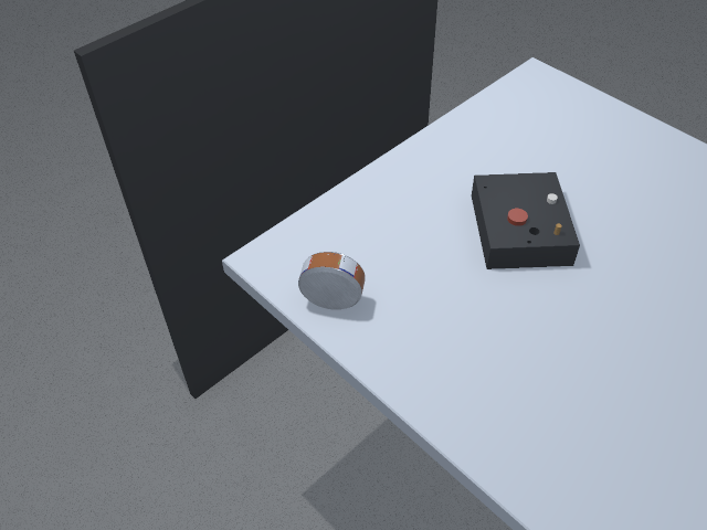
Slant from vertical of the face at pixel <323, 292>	0°
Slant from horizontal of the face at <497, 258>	90°
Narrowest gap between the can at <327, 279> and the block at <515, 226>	0.18 metres
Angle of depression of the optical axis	49°
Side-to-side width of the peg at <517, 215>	0.03 metres
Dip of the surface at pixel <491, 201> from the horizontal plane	0°
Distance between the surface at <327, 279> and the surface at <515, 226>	0.28 metres
